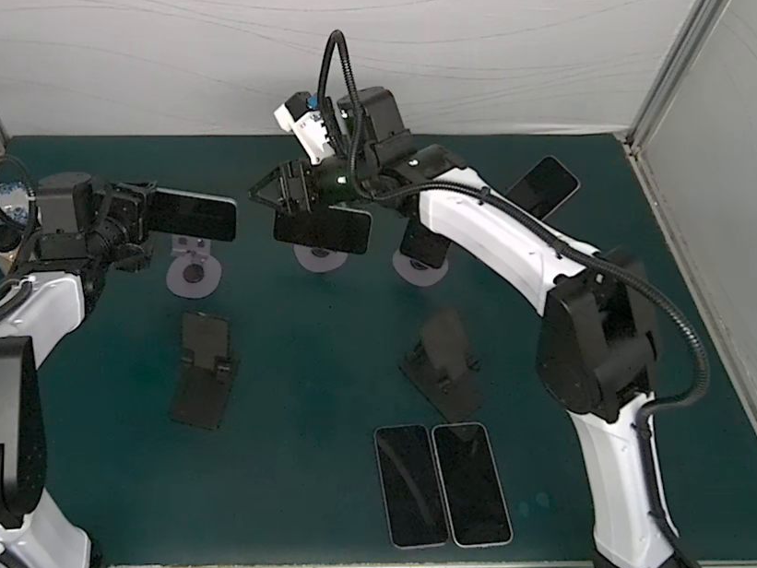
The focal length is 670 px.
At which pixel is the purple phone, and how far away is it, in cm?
(399, 457), 120.8 cm
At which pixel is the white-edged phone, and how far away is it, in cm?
(478, 513), 82.5 cm
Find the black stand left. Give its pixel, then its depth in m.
(201, 384), 0.924 m
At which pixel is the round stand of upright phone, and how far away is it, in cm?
(418, 272), 104.9 cm
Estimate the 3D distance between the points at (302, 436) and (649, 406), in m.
0.45
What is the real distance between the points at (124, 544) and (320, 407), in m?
0.29
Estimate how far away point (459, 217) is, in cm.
66.2
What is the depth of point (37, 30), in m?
1.09
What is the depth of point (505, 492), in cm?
83.5
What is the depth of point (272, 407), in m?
0.92
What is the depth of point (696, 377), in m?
0.50
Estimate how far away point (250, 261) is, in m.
1.07
